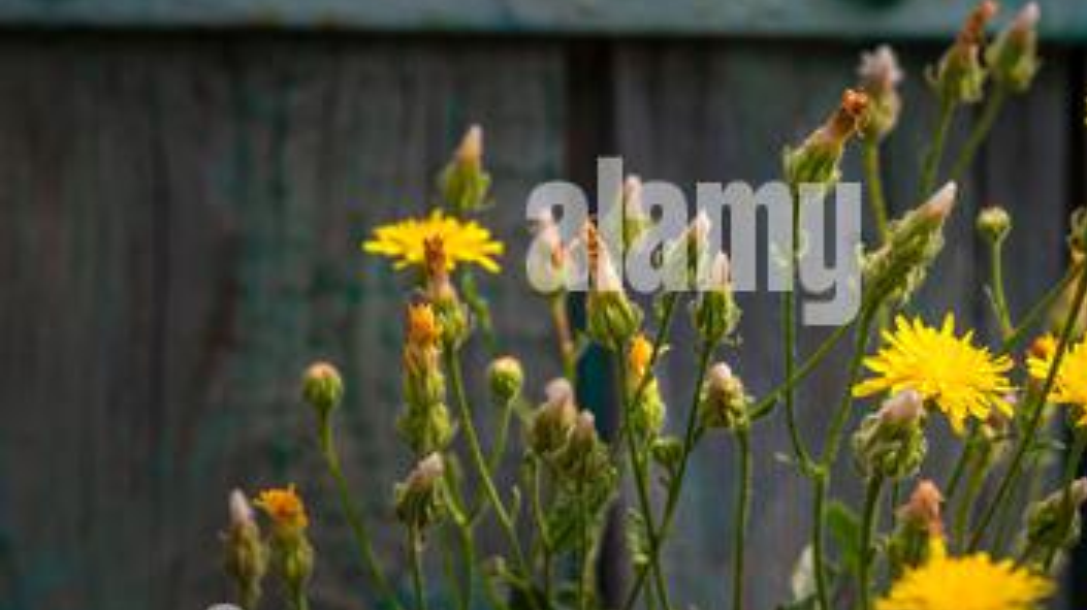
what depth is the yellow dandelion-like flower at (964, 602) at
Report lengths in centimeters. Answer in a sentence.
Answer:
Looking through the camera, the yellow dandelion-like flower at (964, 602) is about 58.4 centimeters away.
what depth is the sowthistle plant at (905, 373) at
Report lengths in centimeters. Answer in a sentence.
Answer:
Looking through the camera, the sowthistle plant at (905, 373) is about 64.2 centimeters away.
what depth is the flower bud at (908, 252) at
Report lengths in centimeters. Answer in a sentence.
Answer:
Looking through the camera, the flower bud at (908, 252) is about 64.3 centimeters away.
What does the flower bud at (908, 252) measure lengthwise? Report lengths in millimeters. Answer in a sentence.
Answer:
End to end, the flower bud at (908, 252) spans about 25 millimeters.
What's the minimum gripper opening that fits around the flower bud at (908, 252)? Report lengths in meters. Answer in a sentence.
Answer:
The physical width of the flower bud at (908, 252) comes out to 0.008 meters.
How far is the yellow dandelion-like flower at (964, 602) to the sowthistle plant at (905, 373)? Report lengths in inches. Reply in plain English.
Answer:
Straight-line distance, the yellow dandelion-like flower at (964, 602) to the sowthistle plant at (905, 373): 2.6 inches.
